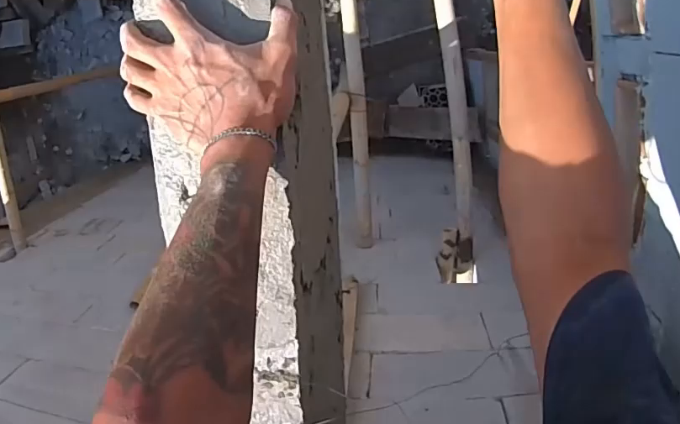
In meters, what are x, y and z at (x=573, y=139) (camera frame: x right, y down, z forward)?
(0.148, -0.041, 0.298)

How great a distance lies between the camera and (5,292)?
4.585ft

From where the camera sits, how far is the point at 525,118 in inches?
12.69

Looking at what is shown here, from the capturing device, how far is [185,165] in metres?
0.39

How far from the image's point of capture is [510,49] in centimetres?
34.0

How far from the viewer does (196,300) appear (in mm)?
263

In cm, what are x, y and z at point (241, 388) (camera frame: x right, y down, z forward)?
(-5.0, 9.7, 26.6)

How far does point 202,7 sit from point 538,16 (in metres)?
0.24

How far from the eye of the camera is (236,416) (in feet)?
0.84

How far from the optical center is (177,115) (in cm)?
35.0

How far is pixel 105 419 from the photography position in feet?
0.70

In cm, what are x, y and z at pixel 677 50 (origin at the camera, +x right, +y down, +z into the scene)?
(71.6, -29.9, 86.1)

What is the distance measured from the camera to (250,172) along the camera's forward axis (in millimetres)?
320
